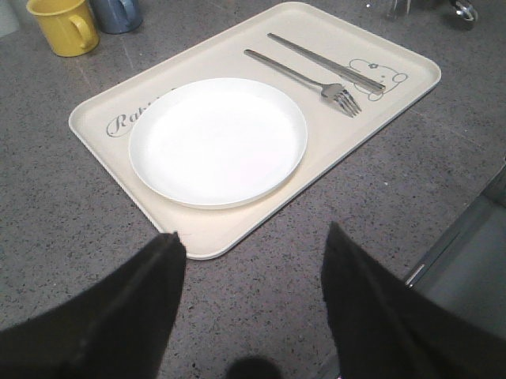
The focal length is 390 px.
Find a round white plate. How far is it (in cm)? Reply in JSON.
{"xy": [220, 141], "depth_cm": 41.4}
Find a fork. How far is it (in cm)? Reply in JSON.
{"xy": [334, 91], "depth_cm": 44.6}
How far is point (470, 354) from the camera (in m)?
0.064
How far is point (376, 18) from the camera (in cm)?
56.0
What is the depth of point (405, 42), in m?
0.518
